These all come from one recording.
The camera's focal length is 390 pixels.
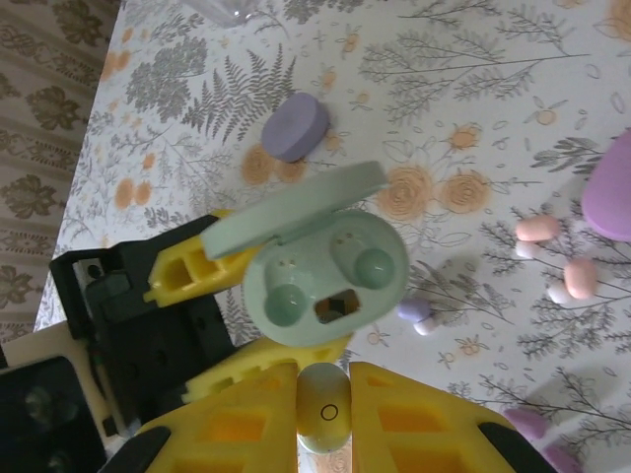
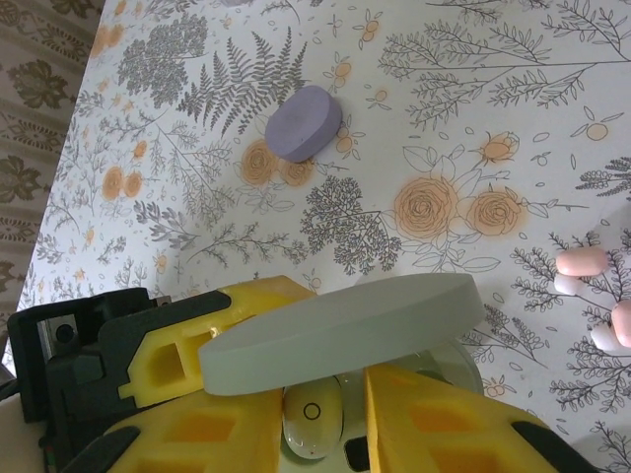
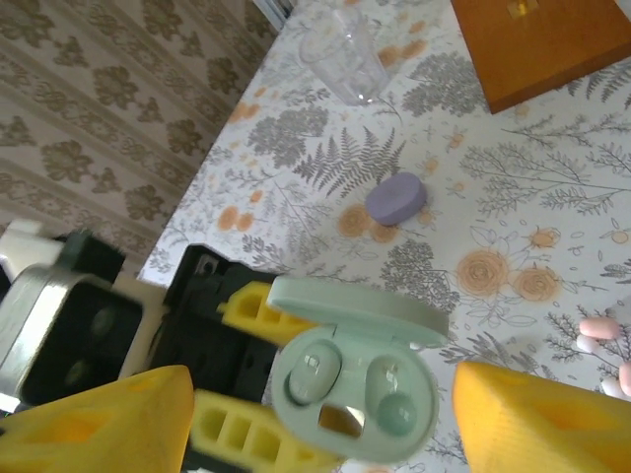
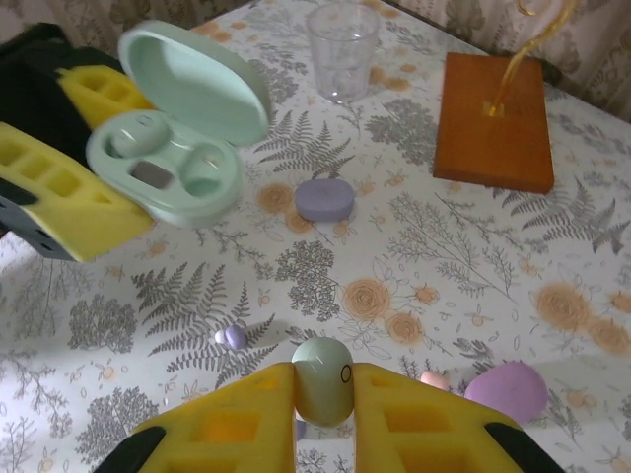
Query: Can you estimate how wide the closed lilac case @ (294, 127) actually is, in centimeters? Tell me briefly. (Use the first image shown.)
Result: Side to side, the width of the closed lilac case @ (294, 127) is about 5.7 cm.
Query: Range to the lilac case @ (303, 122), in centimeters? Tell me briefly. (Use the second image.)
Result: The lilac case @ (303, 122) sits 27.3 cm from the camera.
